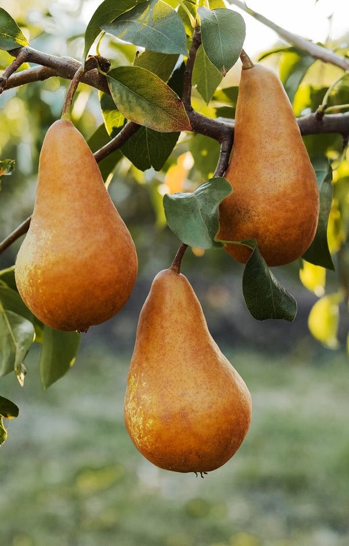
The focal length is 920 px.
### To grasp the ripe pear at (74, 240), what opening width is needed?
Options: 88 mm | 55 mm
55 mm

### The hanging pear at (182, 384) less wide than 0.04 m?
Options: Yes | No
No

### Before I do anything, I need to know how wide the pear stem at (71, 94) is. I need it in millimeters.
4 mm

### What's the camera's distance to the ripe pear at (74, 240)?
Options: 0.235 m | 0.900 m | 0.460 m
0.460 m

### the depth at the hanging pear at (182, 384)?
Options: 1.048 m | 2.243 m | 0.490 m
0.490 m

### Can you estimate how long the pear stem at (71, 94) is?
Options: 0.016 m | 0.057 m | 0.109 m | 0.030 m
0.030 m

